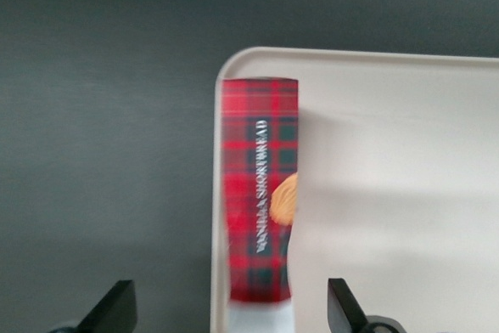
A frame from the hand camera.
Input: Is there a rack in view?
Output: no
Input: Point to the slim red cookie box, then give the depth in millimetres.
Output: (260, 189), 177 millimeters
